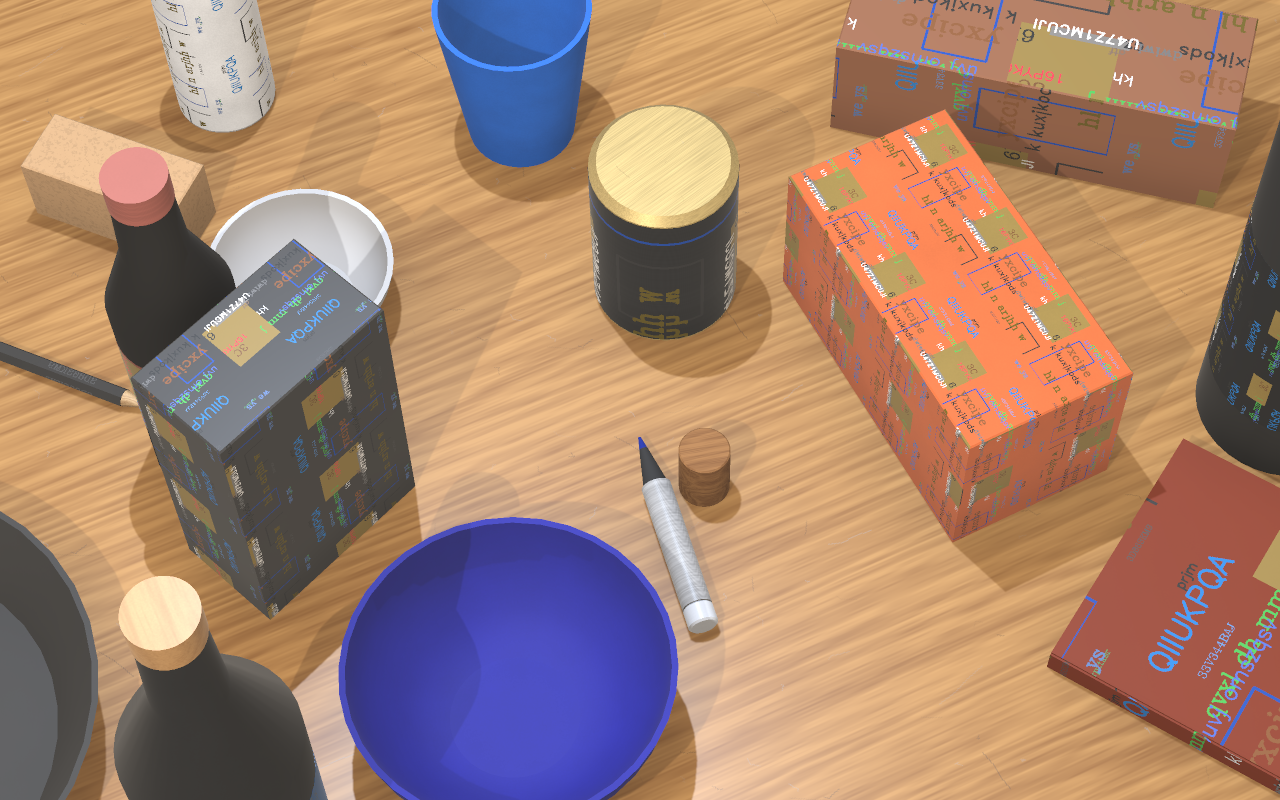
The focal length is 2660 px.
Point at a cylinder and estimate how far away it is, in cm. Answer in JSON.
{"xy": [704, 467], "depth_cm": 129.1}
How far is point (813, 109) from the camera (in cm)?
144.5
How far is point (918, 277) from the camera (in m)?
1.275
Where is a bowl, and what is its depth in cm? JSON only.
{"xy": [508, 666], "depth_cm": 127.3}
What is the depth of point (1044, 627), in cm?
128.3
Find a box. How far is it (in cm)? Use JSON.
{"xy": [279, 426], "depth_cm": 117.8}
